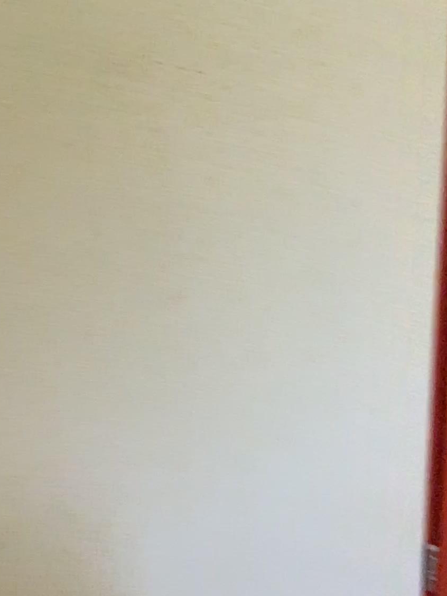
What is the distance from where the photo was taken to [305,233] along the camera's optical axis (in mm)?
1372

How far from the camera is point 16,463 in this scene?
54.3 inches

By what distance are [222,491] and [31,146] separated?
69 cm

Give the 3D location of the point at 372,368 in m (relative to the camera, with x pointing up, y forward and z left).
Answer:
(-0.13, 1.50, -0.27)

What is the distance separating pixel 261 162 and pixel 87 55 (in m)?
0.31

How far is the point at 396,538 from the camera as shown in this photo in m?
1.66

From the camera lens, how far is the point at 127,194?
127 centimetres

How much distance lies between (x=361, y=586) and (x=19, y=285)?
0.93 metres

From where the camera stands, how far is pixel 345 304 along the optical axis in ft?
4.72

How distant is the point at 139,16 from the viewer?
1.19 m

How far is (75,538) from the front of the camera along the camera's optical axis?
1.46 meters

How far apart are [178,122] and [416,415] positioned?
71cm

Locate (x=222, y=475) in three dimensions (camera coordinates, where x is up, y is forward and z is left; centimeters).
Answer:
(-32, 149, 0)

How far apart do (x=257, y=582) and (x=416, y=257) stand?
2.27 feet

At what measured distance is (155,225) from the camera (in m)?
1.30

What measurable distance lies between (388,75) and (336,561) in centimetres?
93

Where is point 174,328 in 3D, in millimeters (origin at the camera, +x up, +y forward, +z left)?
(-50, 1370, 79)

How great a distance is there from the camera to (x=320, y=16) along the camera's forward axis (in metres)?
1.25
